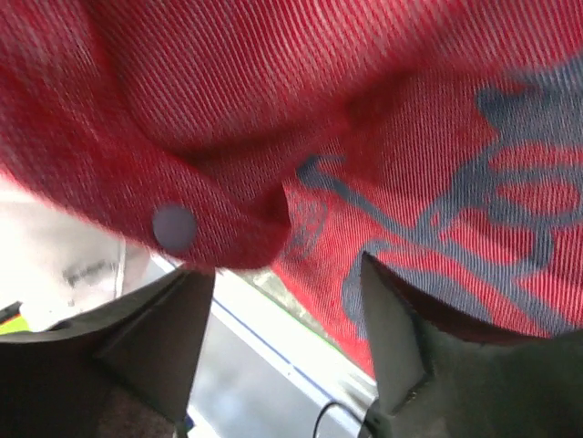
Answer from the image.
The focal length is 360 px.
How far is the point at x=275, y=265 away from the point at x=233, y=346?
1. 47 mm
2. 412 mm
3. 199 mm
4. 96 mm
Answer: 3
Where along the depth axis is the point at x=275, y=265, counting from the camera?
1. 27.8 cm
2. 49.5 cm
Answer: 1
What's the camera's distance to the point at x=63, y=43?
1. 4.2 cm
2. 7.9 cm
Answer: 2
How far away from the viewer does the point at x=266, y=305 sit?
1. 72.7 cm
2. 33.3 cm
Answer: 2
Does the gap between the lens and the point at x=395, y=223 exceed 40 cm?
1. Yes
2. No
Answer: 2
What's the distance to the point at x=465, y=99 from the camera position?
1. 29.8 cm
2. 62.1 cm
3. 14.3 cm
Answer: 3
